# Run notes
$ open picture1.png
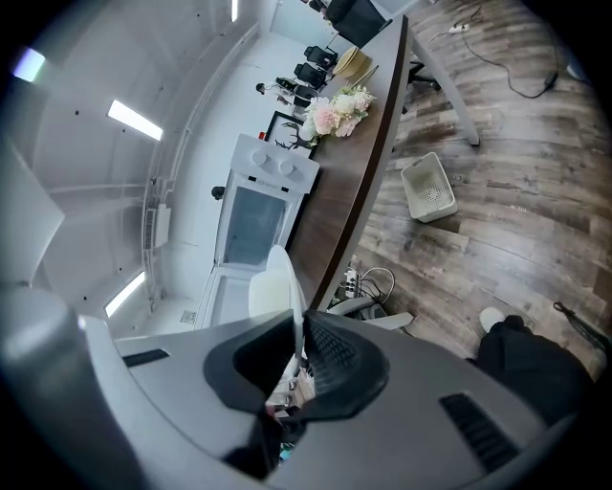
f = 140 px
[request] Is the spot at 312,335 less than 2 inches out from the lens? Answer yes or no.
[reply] No.
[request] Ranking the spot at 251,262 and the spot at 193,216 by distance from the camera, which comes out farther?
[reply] Between the spot at 251,262 and the spot at 193,216, the more distant from the lens is the spot at 193,216.
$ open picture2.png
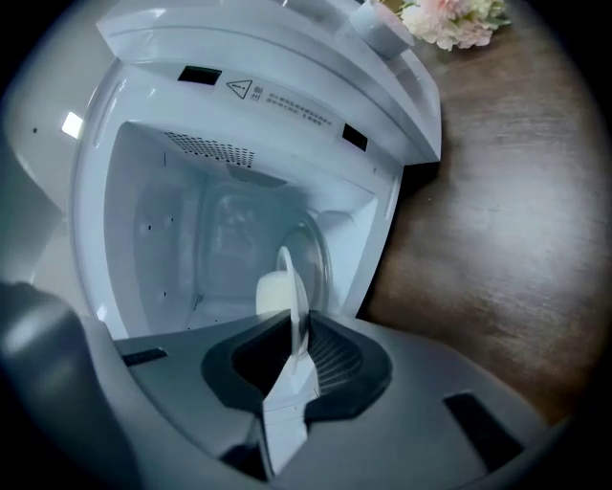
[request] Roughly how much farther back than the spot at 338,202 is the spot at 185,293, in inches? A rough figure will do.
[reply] The distance from the camera to the spot at 185,293 minus the distance to the spot at 338,202 comes out to 4 inches.
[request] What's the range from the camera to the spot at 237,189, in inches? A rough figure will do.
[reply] The spot at 237,189 sits 11 inches from the camera.
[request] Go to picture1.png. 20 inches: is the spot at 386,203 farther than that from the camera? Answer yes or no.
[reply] Yes.
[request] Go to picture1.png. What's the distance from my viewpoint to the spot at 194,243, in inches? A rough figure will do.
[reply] The spot at 194,243 appears at a camera distance of 129 inches.
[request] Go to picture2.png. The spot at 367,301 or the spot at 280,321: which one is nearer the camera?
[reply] Measured from the camera, the closer of the spot at 367,301 and the spot at 280,321 is the spot at 280,321.
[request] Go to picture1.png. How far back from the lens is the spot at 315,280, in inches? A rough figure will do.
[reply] The spot at 315,280 appears at a camera distance of 13 inches.
